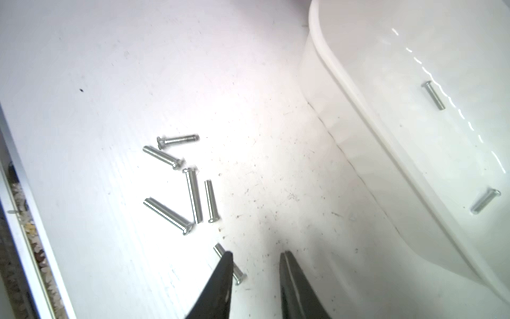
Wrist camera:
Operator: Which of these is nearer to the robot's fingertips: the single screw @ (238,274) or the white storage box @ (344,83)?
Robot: The single screw.
